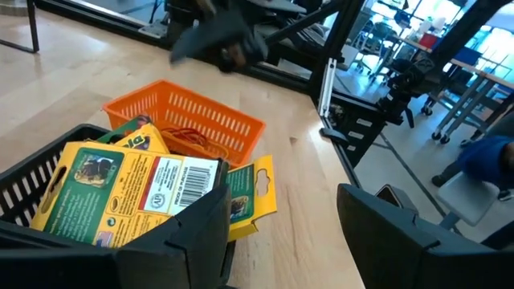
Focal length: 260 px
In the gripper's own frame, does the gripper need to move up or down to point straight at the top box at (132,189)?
In the gripper frame, pointing straight at the top box at (132,189) requires the gripper to move down.
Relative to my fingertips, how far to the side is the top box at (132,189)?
I need to move sideways to line up with the top box at (132,189), and the move is 94 millimetres left.
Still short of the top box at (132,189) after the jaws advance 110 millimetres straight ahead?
No.
